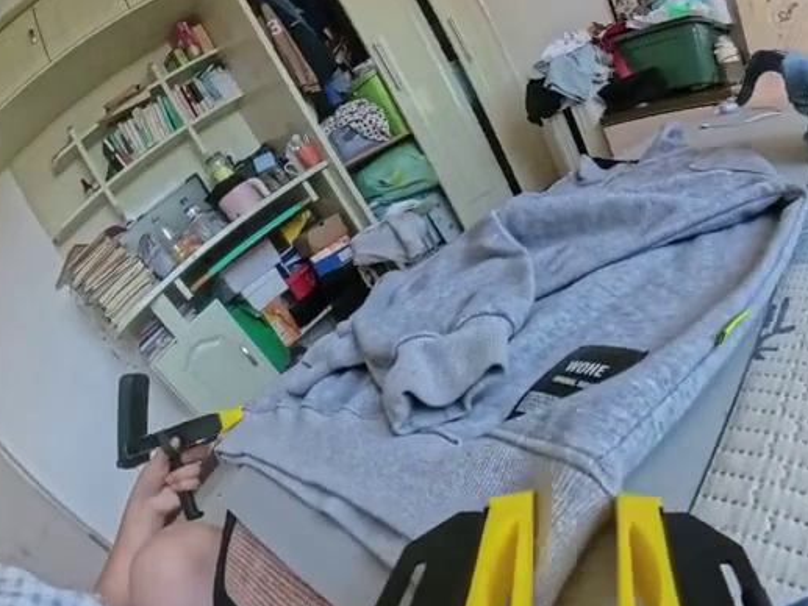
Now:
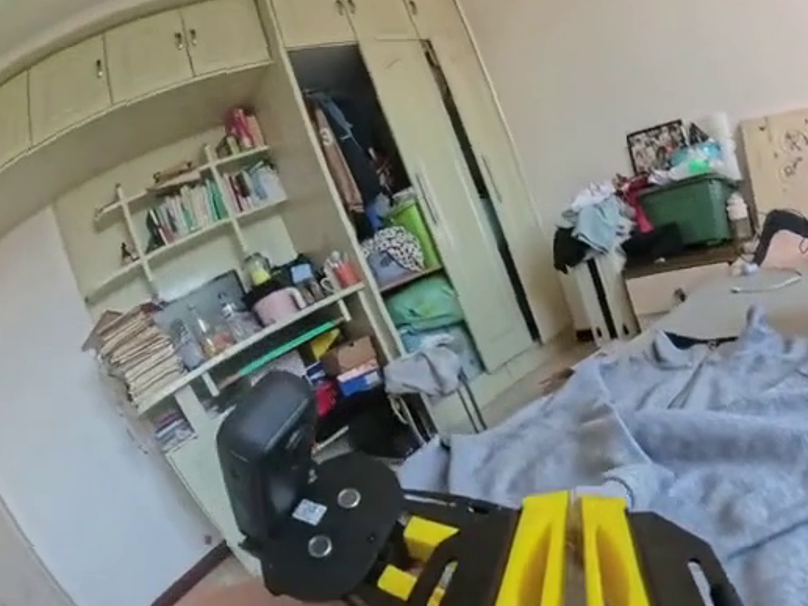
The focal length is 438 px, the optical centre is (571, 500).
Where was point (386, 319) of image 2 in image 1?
[354, 192]
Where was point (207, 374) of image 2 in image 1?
[178, 279]
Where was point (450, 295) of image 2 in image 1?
[422, 161]
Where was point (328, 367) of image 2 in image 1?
[302, 250]
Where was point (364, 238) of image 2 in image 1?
[325, 116]
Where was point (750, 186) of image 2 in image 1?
[741, 30]
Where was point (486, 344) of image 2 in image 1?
[464, 205]
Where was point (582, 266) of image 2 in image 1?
[558, 117]
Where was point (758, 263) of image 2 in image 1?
[741, 103]
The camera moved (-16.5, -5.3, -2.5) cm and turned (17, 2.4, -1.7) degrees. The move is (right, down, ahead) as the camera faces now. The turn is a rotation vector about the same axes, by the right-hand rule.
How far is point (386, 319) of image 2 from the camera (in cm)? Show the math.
In image 1: (354, 192)
Lens distortion: too large to triangulate
Depth by eye ≈ 224.8 cm
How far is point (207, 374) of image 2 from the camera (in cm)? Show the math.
In image 1: (178, 279)
Lens distortion: too large to triangulate
Depth by eye ≈ 163.7 cm
